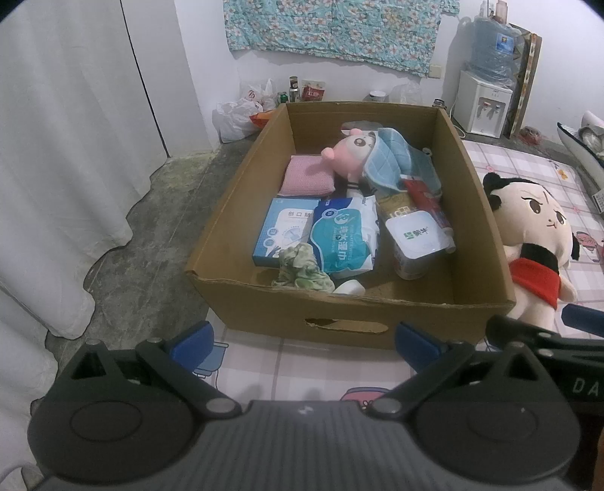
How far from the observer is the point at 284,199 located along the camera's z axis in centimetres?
42.1

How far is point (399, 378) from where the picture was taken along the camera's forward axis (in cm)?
26.3

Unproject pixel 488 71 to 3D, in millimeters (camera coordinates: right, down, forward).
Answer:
(1027, -1030, 1067)

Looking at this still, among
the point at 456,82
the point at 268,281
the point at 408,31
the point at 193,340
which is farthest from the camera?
the point at 456,82

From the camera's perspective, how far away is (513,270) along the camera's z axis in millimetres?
248

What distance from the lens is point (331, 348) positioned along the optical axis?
293 mm

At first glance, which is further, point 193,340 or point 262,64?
point 262,64

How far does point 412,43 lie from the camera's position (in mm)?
1216

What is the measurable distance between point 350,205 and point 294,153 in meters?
0.224

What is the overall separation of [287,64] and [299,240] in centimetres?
159.5

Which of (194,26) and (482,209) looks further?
(194,26)

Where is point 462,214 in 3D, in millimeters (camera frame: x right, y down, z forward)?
(192, -51, 302)

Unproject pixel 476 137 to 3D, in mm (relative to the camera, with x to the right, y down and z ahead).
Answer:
(1017, -701, 1337)

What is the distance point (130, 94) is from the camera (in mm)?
1014

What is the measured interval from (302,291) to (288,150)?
345 millimetres

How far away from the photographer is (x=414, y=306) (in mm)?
197

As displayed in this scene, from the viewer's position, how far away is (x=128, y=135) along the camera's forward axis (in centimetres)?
105.7

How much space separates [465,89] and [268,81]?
3.947ft

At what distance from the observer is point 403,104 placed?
0.415 metres

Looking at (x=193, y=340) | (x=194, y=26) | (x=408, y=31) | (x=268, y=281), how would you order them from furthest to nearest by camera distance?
(x=408, y=31), (x=194, y=26), (x=268, y=281), (x=193, y=340)

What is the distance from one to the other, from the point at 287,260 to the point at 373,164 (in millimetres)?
199

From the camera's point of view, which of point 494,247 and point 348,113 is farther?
point 348,113

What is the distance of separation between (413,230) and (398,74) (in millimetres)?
1605
